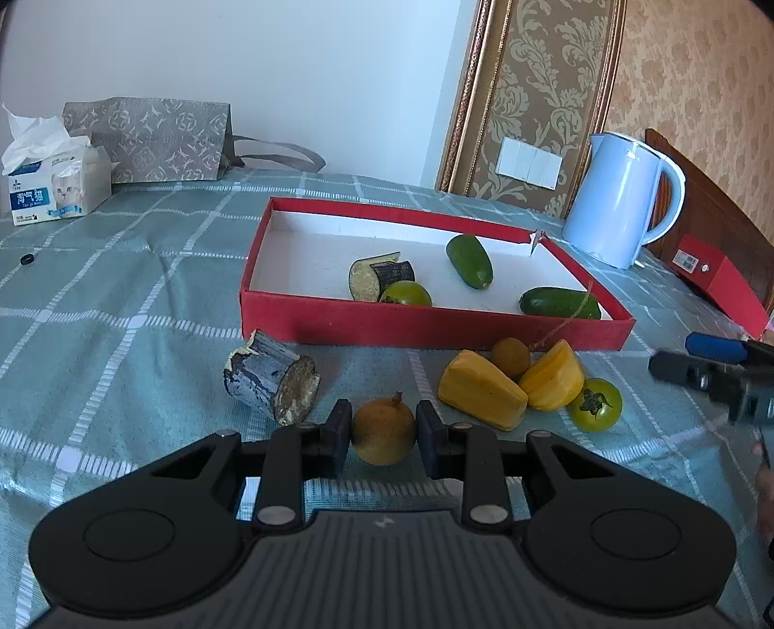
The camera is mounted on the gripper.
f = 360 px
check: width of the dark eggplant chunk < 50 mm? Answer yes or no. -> Yes.
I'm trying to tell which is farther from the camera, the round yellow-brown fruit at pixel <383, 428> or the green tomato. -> green tomato
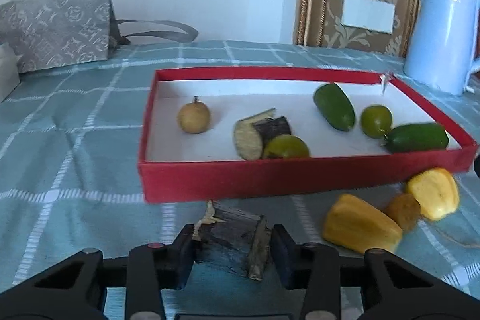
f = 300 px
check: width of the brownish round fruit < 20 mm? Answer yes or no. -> No.
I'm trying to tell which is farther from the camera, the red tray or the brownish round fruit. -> brownish round fruit
